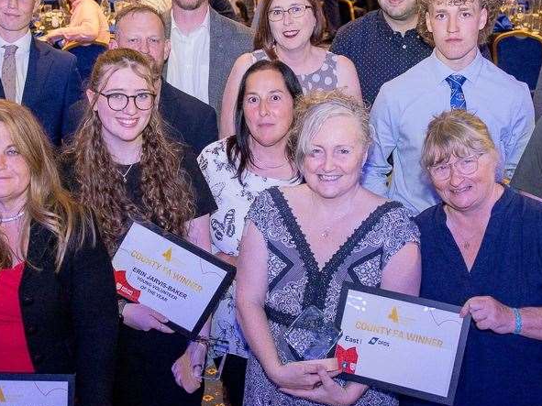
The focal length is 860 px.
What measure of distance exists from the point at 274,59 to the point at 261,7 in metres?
0.44

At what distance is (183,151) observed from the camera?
2.73 m

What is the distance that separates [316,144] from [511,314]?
0.66 metres

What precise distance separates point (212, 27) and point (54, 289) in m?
2.16

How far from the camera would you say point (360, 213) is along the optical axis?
2369 millimetres

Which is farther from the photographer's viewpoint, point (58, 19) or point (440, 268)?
point (58, 19)

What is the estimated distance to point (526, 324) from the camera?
2.25 meters

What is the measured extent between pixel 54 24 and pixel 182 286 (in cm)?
539

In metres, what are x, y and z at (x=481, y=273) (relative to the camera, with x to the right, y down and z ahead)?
(0.54, 0.18, 2.29)

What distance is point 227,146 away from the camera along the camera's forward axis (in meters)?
2.86

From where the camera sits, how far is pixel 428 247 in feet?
7.73

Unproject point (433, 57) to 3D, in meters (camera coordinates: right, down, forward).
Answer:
(0.58, -0.52, 3.14)

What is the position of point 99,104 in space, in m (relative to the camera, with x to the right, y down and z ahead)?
(-0.53, -0.31, 2.63)

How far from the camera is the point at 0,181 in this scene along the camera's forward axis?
7.37 ft

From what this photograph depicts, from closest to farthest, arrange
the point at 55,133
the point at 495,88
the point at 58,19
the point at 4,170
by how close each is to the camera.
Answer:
the point at 4,170 → the point at 495,88 → the point at 55,133 → the point at 58,19

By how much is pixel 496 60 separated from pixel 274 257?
379cm

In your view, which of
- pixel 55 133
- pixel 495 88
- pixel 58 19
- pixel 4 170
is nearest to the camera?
pixel 4 170

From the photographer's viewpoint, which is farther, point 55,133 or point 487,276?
point 55,133

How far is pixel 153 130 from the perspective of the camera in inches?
106

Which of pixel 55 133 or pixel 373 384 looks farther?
pixel 55 133

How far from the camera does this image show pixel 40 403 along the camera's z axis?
221cm

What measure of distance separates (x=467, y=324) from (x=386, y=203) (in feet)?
1.29

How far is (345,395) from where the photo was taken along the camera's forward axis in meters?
2.34
